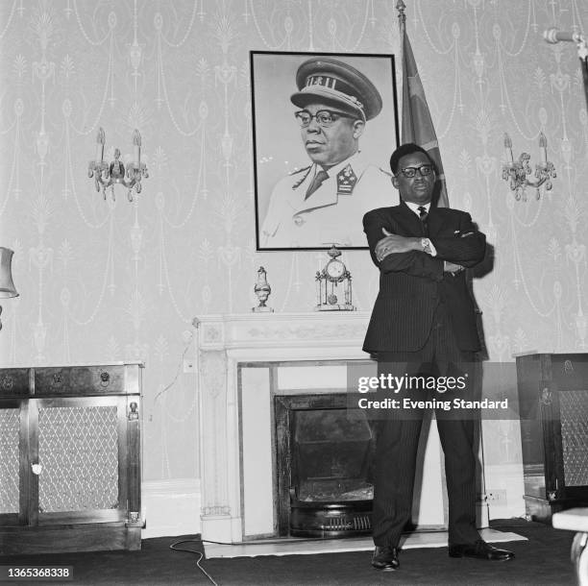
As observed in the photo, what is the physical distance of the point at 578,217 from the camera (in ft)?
14.6

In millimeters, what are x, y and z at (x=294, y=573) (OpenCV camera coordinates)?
(2, 1064, 2893)

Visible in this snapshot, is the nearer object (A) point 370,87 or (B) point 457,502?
(B) point 457,502

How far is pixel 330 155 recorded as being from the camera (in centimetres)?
429

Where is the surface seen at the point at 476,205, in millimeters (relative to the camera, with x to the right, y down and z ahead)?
(1049, -507, 4387)

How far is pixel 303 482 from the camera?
3.79 metres

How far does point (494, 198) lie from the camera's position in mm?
4402

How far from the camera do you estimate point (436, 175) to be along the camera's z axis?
406 cm

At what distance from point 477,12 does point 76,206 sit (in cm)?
263

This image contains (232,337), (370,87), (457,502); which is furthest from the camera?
(370,87)

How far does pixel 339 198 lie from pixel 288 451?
1.44 metres

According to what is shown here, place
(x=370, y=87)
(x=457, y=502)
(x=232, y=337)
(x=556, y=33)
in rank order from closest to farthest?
(x=556, y=33) → (x=457, y=502) → (x=232, y=337) → (x=370, y=87)

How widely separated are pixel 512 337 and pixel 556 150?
117 cm

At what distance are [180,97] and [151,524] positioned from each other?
232 centimetres

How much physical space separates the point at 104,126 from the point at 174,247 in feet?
2.55

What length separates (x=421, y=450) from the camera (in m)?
3.78

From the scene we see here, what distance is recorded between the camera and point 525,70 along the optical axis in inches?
179

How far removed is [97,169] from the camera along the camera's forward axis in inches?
159

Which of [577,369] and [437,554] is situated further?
[577,369]

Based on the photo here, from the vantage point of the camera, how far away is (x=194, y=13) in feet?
14.3

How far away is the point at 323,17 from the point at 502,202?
1.50 metres

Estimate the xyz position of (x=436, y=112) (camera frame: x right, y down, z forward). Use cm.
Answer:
(83, -105, 443)

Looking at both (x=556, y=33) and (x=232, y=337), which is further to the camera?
(x=232, y=337)
